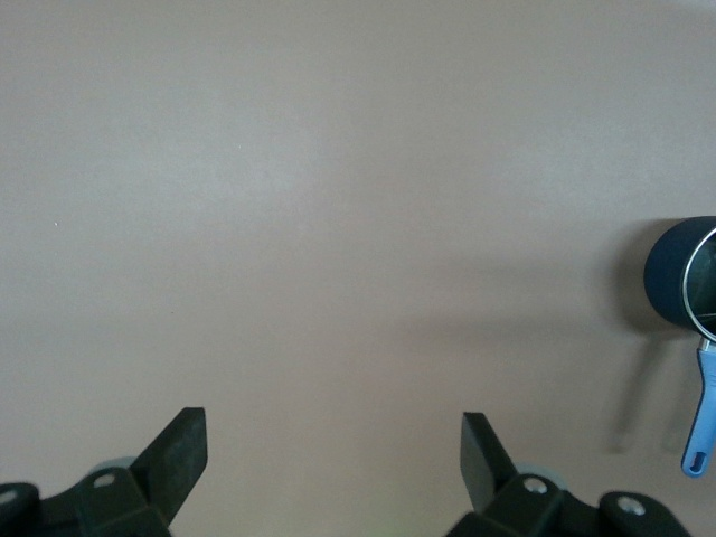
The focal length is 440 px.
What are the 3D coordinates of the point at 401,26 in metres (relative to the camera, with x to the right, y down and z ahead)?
(0.053, -0.329, 0.573)

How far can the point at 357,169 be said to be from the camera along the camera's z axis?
599mm

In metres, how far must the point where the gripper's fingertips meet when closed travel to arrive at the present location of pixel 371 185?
0.475

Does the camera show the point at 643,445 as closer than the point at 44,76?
No

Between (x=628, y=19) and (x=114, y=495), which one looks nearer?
(x=114, y=495)

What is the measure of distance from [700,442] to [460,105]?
0.536m

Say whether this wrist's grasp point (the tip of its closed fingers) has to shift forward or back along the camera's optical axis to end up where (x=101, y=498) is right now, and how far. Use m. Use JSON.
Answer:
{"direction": "back", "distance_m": 0.063}

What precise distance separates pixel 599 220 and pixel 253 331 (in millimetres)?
516

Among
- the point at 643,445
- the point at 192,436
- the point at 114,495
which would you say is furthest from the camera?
the point at 643,445

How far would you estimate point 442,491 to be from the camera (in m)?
0.660

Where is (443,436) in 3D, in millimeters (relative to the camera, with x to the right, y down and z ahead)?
(123, 245, 649)

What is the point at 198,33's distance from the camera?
1.892 ft

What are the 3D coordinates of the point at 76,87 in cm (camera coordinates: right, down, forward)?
(-39.0, -25.4, 58.7)

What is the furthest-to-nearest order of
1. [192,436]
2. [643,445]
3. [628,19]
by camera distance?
[643,445], [628,19], [192,436]

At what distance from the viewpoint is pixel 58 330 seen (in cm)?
63.5

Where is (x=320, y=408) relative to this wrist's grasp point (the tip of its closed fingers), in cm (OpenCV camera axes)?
(-5.1, 14.0, 48.1)

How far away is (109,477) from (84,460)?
712 mm

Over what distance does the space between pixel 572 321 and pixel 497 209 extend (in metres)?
0.197

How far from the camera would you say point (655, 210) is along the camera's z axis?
0.600 meters

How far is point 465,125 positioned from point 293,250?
0.960 ft

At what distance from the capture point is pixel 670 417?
0.641 m

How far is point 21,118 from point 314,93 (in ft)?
1.335

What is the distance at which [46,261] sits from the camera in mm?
620

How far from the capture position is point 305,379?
2.099 feet

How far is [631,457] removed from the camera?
649mm

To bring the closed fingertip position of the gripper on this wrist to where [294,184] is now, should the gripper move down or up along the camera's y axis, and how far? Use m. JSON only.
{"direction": "up", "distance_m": 0.186}

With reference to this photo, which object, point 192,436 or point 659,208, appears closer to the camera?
point 192,436
